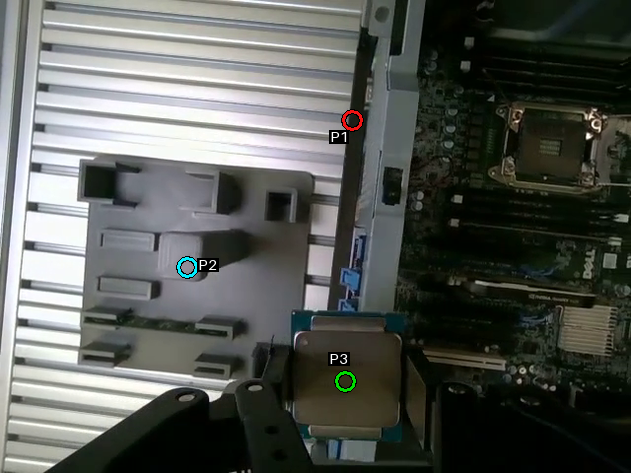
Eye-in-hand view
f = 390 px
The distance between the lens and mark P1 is 355 millimeters.
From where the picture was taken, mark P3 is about 156 millimeters away.
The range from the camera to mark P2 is 239 millimeters.
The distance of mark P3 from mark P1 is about 260 millimeters.
